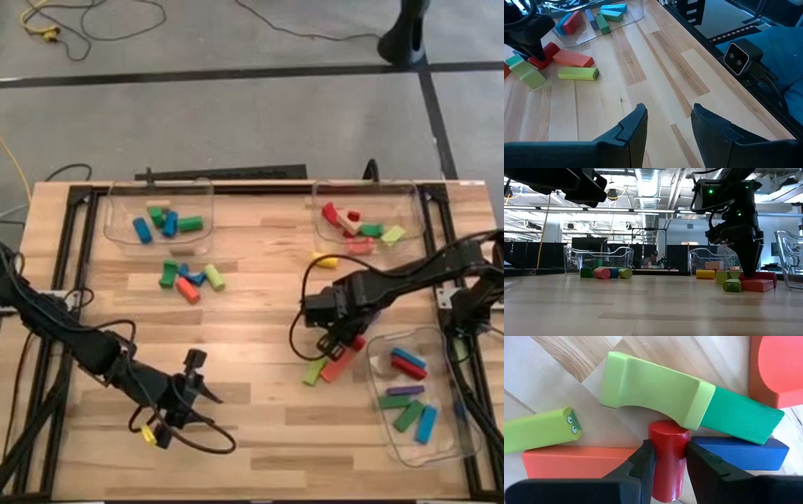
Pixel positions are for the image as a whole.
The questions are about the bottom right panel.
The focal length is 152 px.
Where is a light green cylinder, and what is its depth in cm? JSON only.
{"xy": [539, 434], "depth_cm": 10.3}
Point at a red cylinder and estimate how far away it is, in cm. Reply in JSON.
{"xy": [667, 436], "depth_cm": 9.1}
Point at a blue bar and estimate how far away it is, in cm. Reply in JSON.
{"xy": [742, 452], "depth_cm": 10.7}
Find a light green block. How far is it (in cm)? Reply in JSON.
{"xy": [649, 389], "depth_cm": 8.2}
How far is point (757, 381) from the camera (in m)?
0.09
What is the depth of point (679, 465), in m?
0.10
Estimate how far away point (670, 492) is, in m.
0.11
